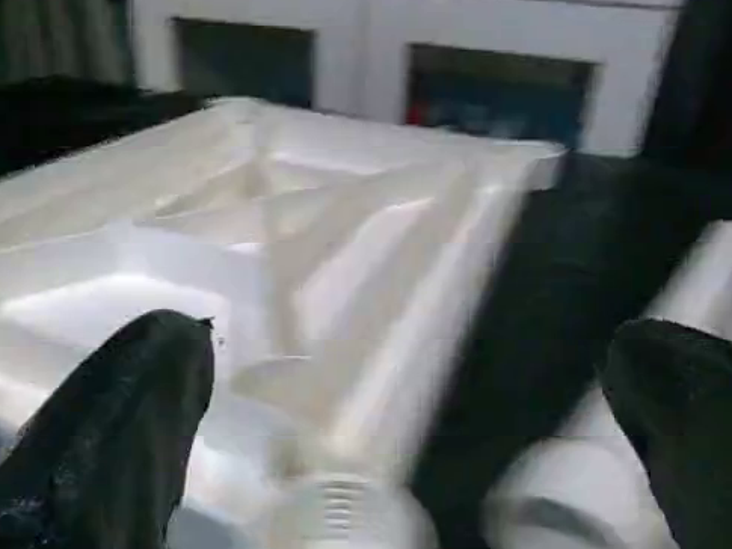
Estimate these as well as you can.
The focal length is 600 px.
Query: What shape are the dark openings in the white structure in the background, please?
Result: Rectangular.
Query: Tell me the distance from the viewpoint to the spot at (2, 513). Roughly is fine.
Result: ~53 mm
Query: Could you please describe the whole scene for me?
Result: A large white object with raised edges and ridges lies on a black surface, with another white, rounded piece to its right. Dark gripper fingers reach in from the sides, and a white structure with dark openings stands in the background. The image is rather blurry.
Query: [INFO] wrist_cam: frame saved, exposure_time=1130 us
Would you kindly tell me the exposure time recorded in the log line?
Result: The recorded exposure time is 1130 us.
Query: With the spot at (184, 424) as zero, what's the depth of the spot seen at (341, 546)? Roughly is fine.
Result: ~132 mm
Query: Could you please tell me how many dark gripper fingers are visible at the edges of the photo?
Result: Two fingers.
Query: Is the spot at (52, 346) less than 200 mm from the camera?
Result: nope
